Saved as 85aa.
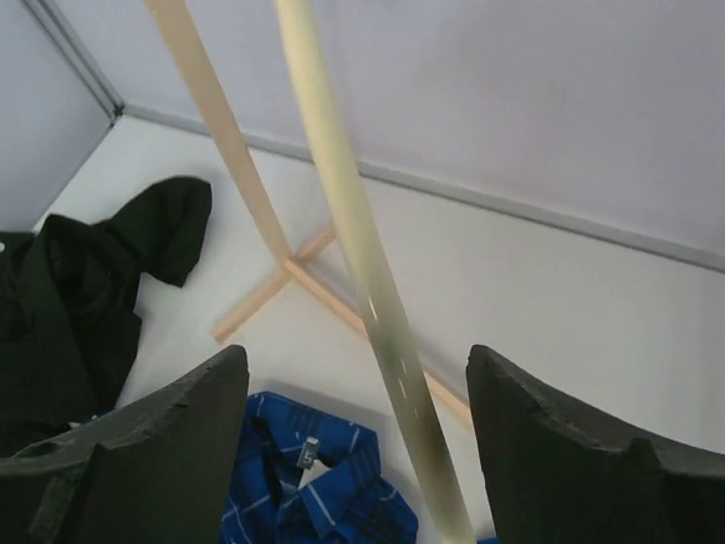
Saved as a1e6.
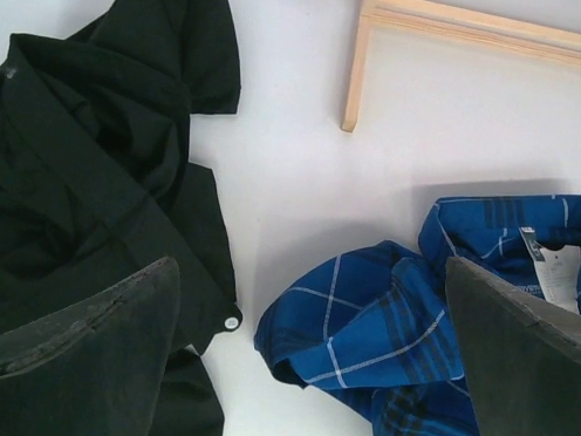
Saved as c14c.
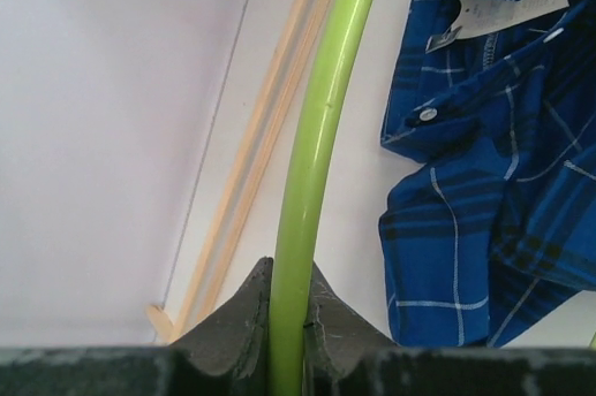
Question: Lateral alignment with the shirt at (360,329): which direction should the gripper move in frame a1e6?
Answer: right

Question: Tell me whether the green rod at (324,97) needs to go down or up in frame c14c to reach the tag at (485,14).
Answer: up

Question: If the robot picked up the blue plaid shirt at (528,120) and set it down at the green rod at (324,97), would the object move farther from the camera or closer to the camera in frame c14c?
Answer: closer

